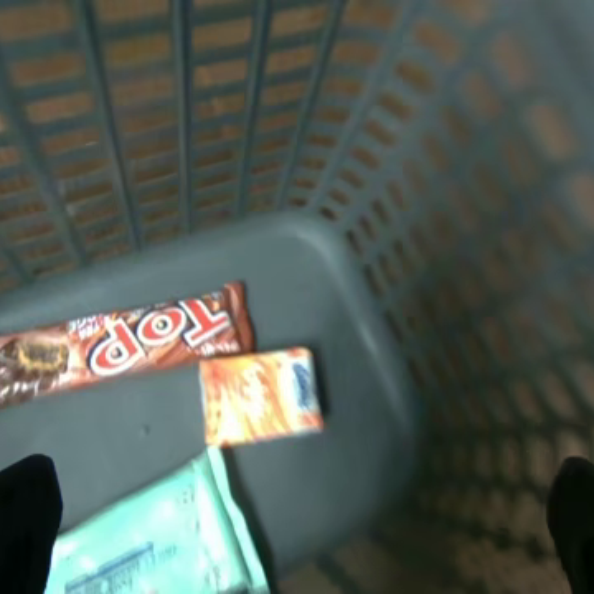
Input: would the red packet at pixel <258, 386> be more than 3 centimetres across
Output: Yes.
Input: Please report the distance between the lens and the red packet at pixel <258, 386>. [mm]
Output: 349
